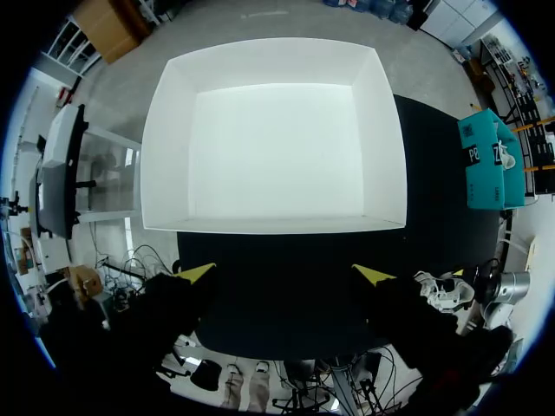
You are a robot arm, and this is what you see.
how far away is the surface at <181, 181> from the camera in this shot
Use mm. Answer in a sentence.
The distance from the camera to the surface at <181, 181> is 325 millimetres.
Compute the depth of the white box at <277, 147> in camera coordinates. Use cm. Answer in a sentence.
The depth of the white box at <277, 147> is 34.7 centimetres.
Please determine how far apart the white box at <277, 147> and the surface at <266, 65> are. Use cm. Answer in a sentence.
In the real scene, the white box at <277, 147> and the surface at <266, 65> are separated by 17.7 centimetres, point to point.
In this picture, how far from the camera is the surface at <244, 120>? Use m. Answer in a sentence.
Looking through the camera, the surface at <244, 120> is about 0.347 metres away.
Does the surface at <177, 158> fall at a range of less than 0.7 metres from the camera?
yes
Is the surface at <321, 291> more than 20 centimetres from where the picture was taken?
yes
